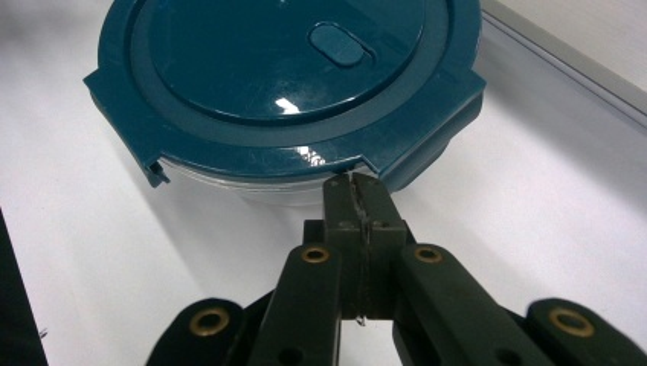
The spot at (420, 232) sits 16.0 centimeters from the camera.
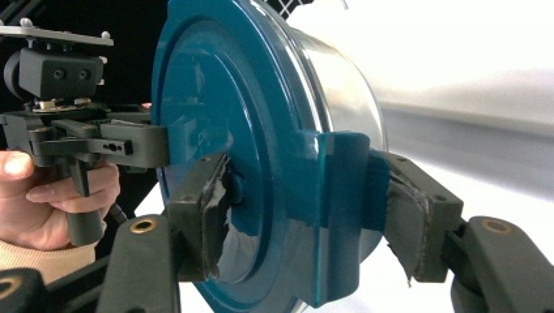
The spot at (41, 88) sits 19.6 centimeters from the camera.
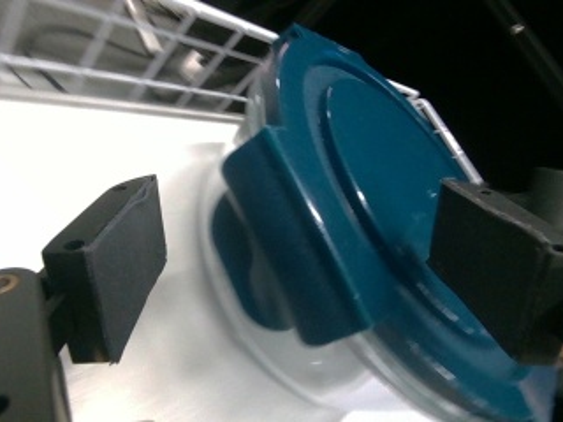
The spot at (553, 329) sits 8.5 centimeters from the camera.
